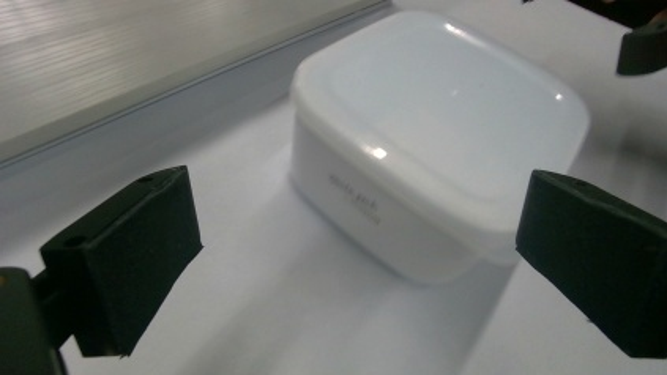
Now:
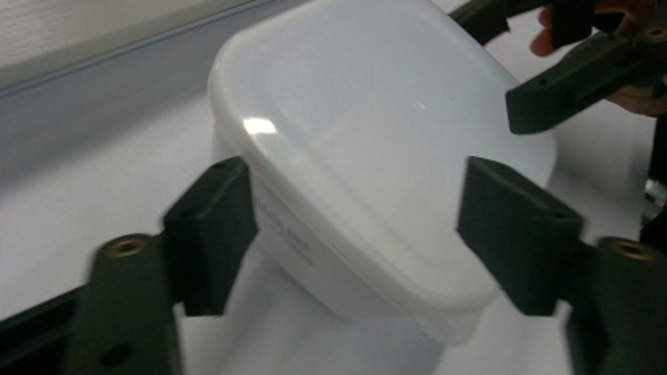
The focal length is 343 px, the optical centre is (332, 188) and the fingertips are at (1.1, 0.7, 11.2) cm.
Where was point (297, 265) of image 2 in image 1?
[365, 229]
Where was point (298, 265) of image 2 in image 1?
[366, 229]
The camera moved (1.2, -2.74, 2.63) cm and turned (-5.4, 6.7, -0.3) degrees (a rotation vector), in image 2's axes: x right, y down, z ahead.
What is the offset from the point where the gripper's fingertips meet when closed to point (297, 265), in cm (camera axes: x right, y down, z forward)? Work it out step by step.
In image 1: (365, 229)
Lens distortion: small
Corrected for the turn = (365, 229) rotated by (5.4, -6.7, 0.3) degrees = (325, 196)
Parallax in y = 196 - 265 = -69 px
Pixels from centre = 196 - 188 = 8 px
Depth = (focal length · move down - pixels from centre · move ahead) / parallax = (343 · (-2.74) - 8 · 2.63) / (-69) = (-939.82 - 21.04) / (-69) = -960.86 / (-69) = 13.9 cm
Right of the camera = (x - centre x) · depth / focal length = (297 - 332) · 13.9 / 343 = -1.4 cm
Down from the camera = (y - centre y) · depth / focal length = (265 - 188) · 13.9 / 343 = 3.1 cm
From the fingertips = (right, down, depth) - fingertips = (-1.4, 3.1, 13.9) - (1.1, 0.7, 11.2) = (-2.5, 2.4, 2.7) cm
Between the fingers? no
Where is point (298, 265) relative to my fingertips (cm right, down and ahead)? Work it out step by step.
In image 1: (366, 229)
Lens distortion: small
Corrected for the turn = (366, 229) rotated by (5.4, -6.7, 0.3) degrees = (326, 196)
Parallax in y = 196 - 265 = -69 px
Pixels from centre = 196 - 188 = 8 px
Depth = (focal length · move down - pixels from centre · move ahead) / parallax = (343 · (-2.74) - 8 · 2.63) / (-69) = (-939.82 - 21.04) / (-69) = -960.86 / (-69) = 13.9 cm
Right of the camera = (x - centre x) · depth / focal length = (298 - 332) · 13.9 / 343 = -1.4 cm
Down from the camera = (y - centre y) · depth / focal length = (265 - 188) · 13.9 / 343 = 3.1 cm
From the fingertips = (right, down, depth) - fingertips = (-1.4, 3.1, 13.9) - (1.1, 0.7, 11.2) = (-2.5, 2.4, 2.7) cm
Between the fingers? no
